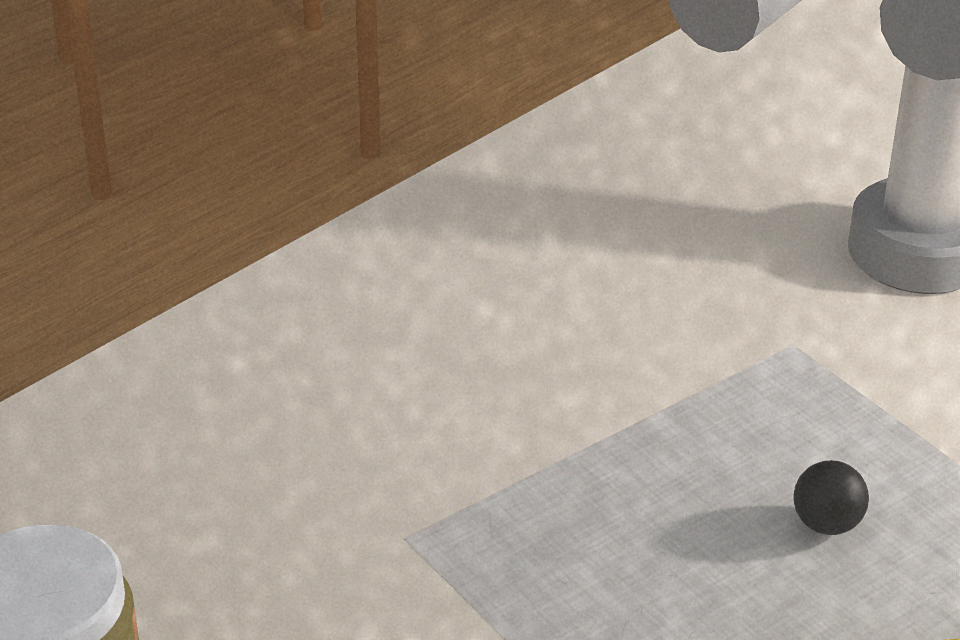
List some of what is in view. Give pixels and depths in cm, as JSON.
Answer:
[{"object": "ball", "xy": [831, 497], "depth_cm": 103.9}]

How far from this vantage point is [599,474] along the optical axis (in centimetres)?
110.2

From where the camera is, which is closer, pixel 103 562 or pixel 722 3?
pixel 103 562

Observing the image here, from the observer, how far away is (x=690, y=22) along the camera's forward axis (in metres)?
1.300

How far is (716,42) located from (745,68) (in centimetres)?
16.6

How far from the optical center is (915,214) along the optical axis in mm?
1223

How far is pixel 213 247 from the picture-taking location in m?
2.621

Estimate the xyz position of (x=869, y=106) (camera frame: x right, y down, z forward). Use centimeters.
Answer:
(27.8, -15.3, 141.5)

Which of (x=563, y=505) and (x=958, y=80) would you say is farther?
(x=958, y=80)

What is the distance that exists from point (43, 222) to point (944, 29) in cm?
175.5

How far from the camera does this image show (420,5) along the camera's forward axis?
3.149m

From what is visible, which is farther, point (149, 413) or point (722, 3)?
point (722, 3)

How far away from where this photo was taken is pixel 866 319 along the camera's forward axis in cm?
121.6

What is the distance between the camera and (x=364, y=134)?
2.770 meters

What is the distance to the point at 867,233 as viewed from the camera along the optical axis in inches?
48.60

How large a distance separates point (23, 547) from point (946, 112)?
613 millimetres

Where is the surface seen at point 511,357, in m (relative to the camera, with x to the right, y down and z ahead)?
(0.019, 0.022, 1.185)
